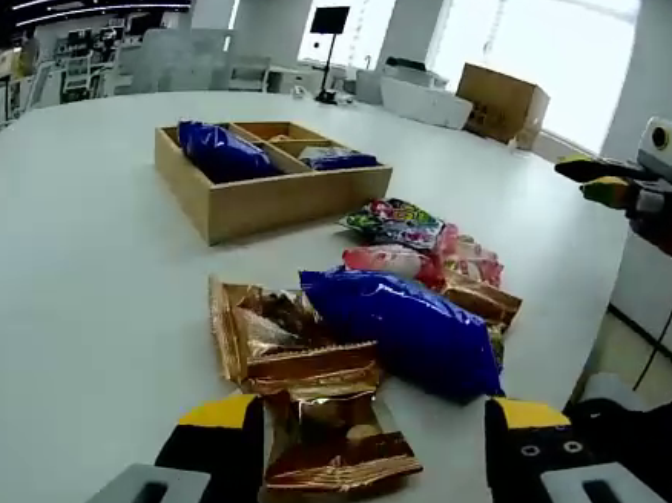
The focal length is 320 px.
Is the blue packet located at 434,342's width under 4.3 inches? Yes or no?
Yes.

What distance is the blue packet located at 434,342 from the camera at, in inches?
5.7

